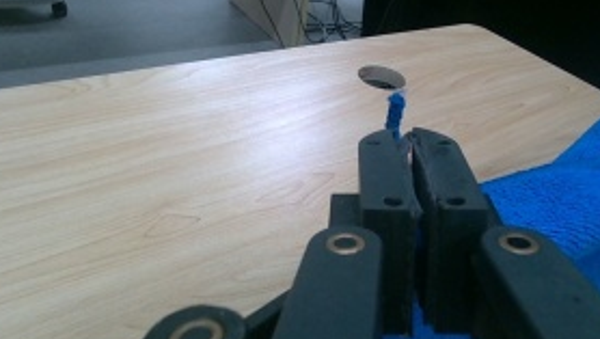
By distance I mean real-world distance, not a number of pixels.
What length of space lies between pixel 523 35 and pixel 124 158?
1314 mm

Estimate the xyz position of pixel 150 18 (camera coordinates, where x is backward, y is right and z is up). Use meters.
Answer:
(-1.837, -0.567, 0.579)

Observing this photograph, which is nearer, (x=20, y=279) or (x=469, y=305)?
(x=469, y=305)

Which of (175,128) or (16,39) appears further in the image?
(16,39)

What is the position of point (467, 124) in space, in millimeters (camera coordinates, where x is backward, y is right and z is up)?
(-414, 154, 41)

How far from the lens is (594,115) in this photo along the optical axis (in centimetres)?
45.8

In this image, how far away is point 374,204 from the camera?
79mm

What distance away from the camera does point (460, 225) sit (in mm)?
76

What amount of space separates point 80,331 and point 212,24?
1779 millimetres

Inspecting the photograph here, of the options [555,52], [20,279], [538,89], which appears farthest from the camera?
[555,52]

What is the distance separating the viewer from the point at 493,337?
68mm

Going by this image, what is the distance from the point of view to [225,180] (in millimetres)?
321

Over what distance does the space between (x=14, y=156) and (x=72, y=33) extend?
5.059ft

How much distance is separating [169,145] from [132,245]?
0.301 feet

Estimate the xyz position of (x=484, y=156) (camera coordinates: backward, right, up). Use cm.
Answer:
(-37.6, 15.4, 1.1)

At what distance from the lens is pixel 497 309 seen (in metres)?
0.06

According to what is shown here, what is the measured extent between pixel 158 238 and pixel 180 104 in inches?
5.56

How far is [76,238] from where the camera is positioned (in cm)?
27.2

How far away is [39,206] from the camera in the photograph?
0.940ft

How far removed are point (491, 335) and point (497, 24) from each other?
1.52 meters

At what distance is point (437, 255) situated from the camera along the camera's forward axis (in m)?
0.08

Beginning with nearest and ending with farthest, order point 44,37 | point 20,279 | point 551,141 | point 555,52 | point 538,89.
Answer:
point 20,279
point 551,141
point 538,89
point 555,52
point 44,37

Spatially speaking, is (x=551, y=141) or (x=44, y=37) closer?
(x=551, y=141)
